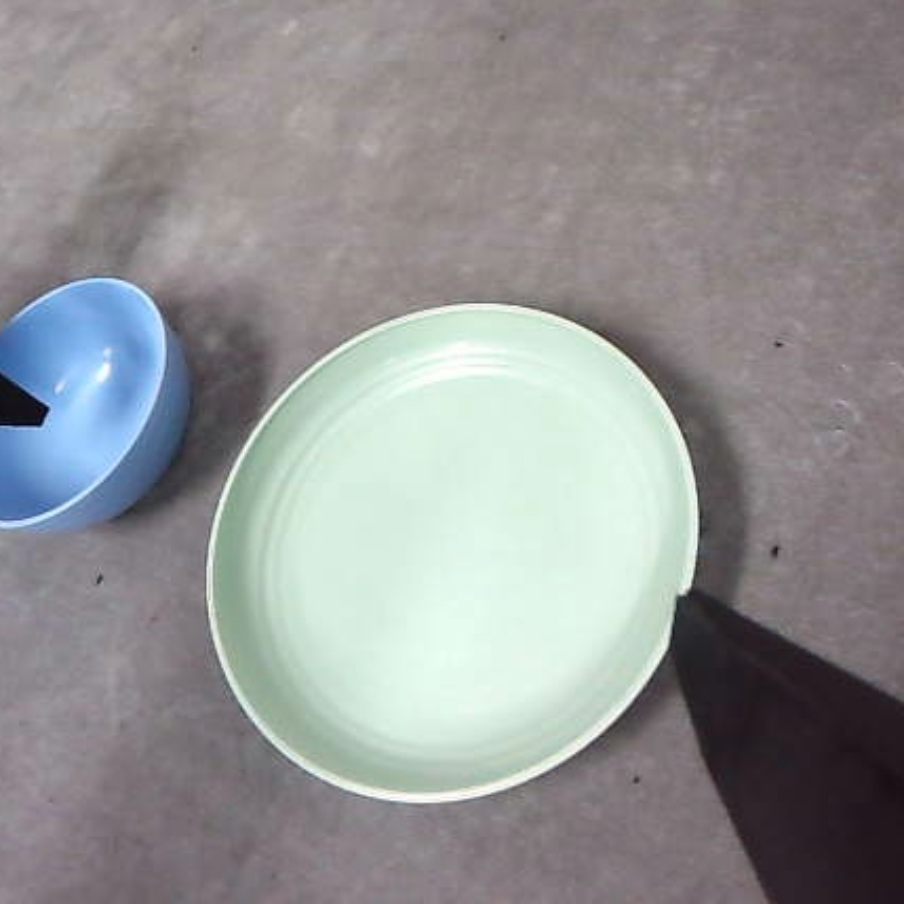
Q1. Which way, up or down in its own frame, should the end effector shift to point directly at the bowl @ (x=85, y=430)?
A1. Down

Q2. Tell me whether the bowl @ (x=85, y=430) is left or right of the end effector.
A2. Left

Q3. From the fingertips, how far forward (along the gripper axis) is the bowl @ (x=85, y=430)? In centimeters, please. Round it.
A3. 37 centimeters

